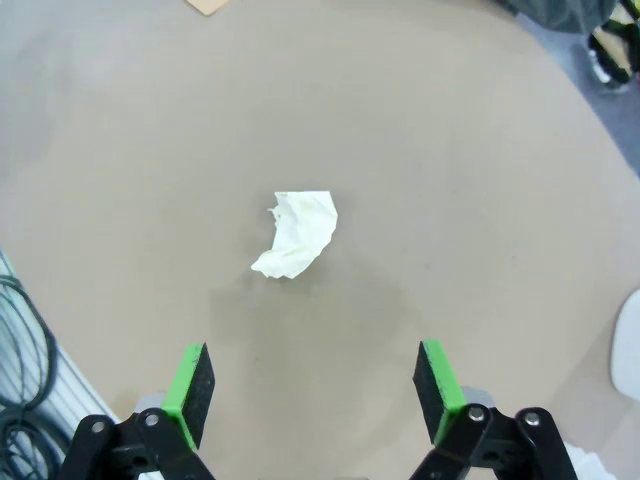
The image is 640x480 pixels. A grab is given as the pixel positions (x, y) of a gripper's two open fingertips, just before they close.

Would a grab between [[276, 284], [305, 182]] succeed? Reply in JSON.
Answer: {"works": true}

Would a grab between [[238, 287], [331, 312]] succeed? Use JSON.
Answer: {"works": false, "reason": "misses"}

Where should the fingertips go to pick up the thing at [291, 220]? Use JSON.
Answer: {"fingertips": [[285, 286], [309, 181]]}

